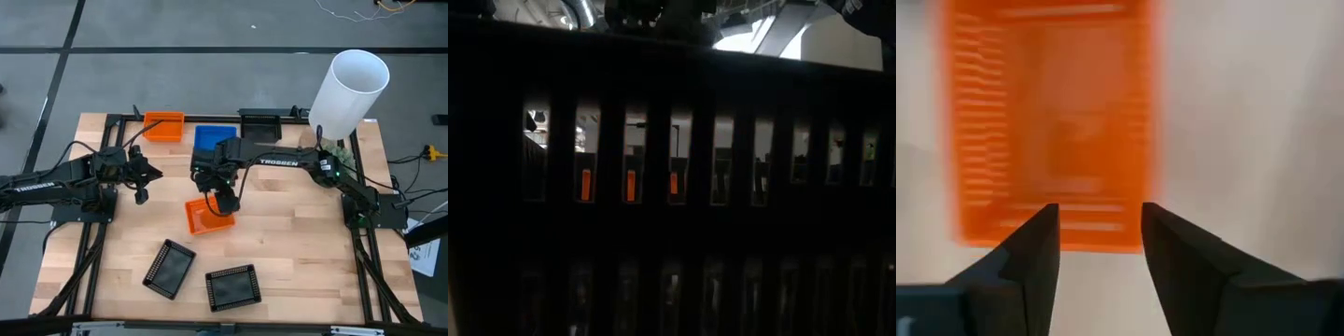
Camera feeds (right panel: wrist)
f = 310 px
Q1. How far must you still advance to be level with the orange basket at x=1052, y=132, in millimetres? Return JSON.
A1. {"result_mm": 115}

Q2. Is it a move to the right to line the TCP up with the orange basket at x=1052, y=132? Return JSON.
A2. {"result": false}

